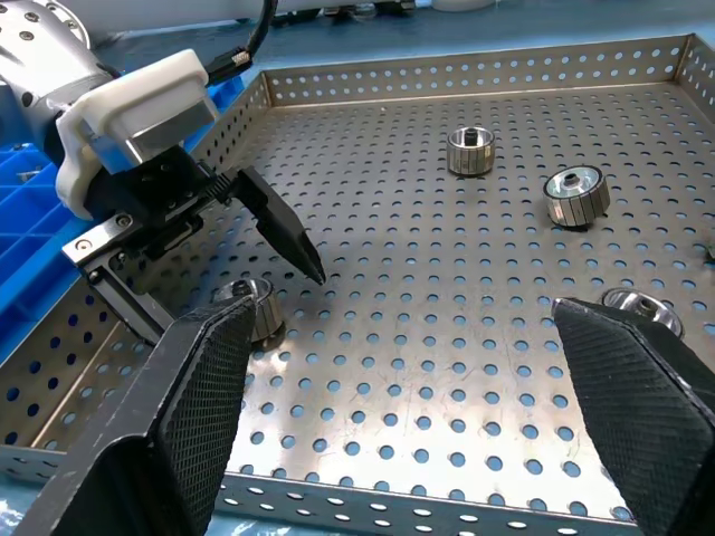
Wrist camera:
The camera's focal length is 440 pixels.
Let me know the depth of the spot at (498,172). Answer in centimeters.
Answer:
32.2cm.
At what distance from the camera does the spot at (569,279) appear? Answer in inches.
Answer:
9.5in.
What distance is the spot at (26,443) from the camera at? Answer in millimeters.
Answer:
205mm.
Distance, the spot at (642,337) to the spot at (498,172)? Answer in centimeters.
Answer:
26.8cm.
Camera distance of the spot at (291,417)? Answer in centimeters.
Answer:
20.2cm.
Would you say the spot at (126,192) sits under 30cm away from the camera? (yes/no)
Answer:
Yes.
